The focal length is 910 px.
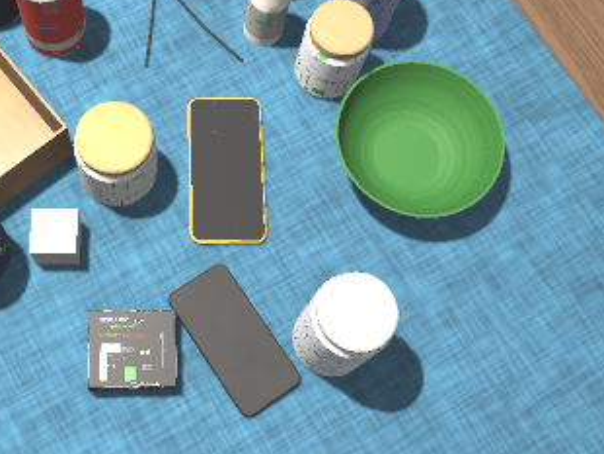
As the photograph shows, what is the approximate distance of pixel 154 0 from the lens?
990mm

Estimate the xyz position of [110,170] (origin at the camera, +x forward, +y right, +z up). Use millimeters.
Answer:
(828, -177, 52)

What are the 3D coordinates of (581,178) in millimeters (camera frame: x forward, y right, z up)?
(1004, 290, 52)

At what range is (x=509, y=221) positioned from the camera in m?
0.978

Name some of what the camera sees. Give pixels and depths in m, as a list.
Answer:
- jar (334,47): 0.892 m
- phone (234,340): 0.891 m

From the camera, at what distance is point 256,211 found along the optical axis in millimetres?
932

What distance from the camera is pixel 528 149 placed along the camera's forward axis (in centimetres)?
100.5

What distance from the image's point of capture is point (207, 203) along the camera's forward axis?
0.927 metres

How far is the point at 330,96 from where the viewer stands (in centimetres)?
97.9

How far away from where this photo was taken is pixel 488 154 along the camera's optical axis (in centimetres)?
95.4

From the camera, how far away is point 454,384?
920 millimetres
